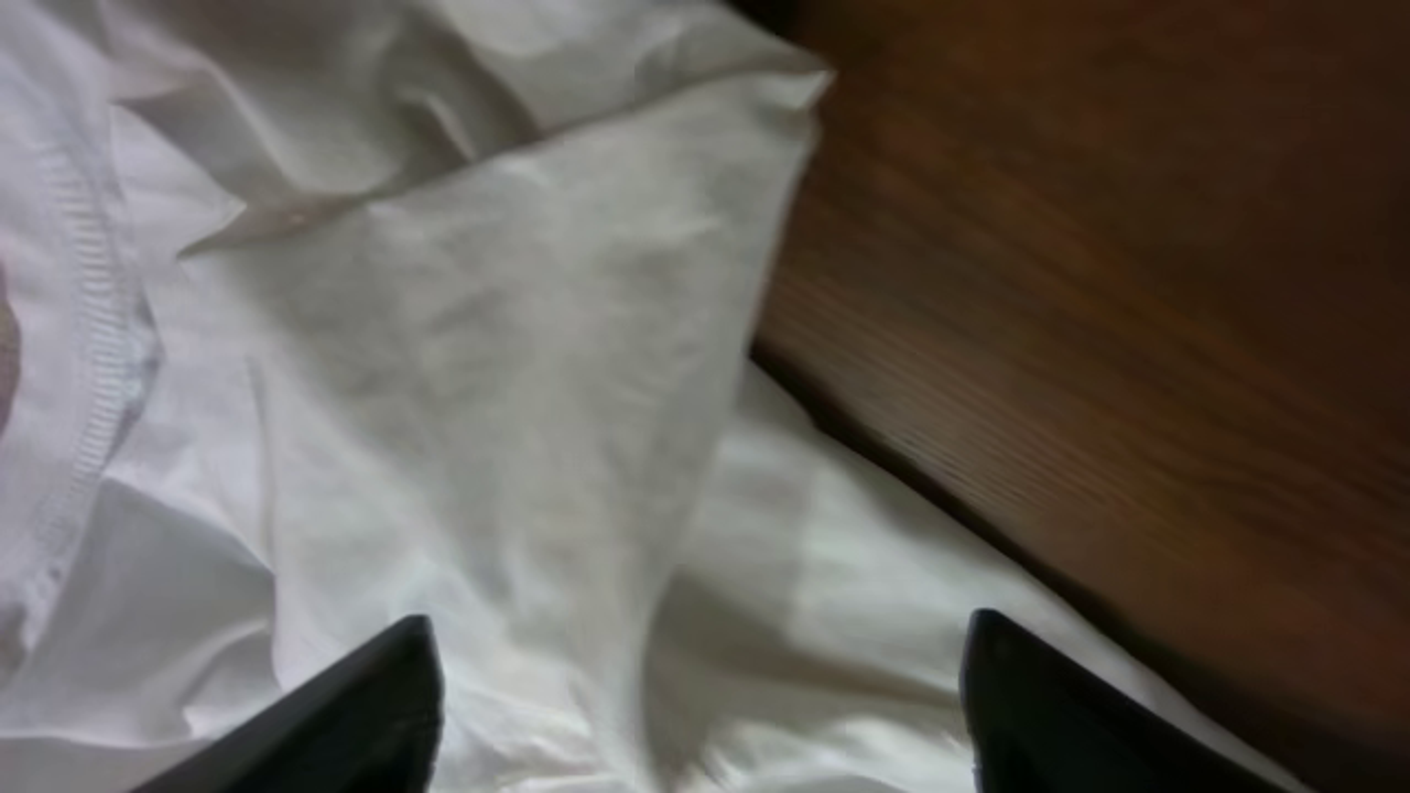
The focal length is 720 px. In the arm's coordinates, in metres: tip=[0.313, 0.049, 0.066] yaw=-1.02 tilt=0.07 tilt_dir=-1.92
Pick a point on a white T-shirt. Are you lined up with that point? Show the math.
White T-shirt: at (487, 397)
Going straight down, the gripper lands at: (690, 382)
Error right in the picture ≈ -0.043 m
Error up in the picture ≈ 0.001 m
Picture right, in the arm's axes = (cos(yaw), sin(yaw)) = (cos(-1.02), sin(-1.02)) = (0.523, -0.852)
Picture up, in the arm's axes = (-sin(yaw), cos(yaw)) = (0.852, 0.523)
Move = error right · picture right + error up · picture up = -0.043 · (0.523, -0.852) + 0.001 · (0.852, 0.523) = (-0.022, 0.037) m
Target = tip + move = (0.313, 0.049) + (-0.022, 0.037) = (0.291, 0.086) m
Length of the move = √((-0.022)² + 0.037²) = 0.043 m
Lined up (within 0.02 m)? 0.043 ≥ 0.02, so no
